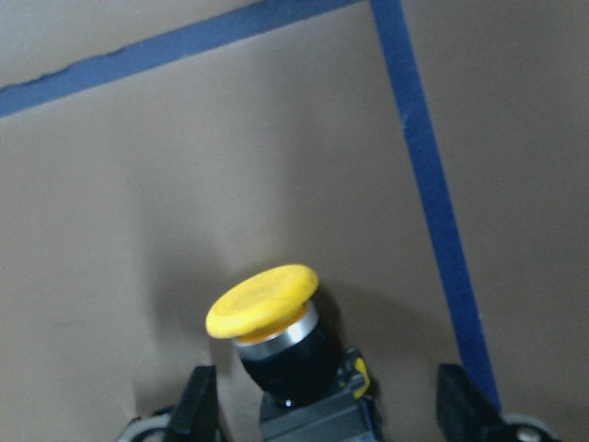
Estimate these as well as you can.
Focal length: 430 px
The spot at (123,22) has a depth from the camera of 15.0 centimeters.
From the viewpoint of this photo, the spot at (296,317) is 13.4 centimeters away.
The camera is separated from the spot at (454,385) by 13.4 centimeters.
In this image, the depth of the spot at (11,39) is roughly 15.3 centimeters.
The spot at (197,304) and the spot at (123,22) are 10.5 centimeters apart.
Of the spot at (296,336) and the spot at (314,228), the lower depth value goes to the spot at (296,336).
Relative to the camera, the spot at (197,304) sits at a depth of 16.2 centimeters.
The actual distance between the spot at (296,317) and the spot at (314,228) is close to 3.6 centimeters.
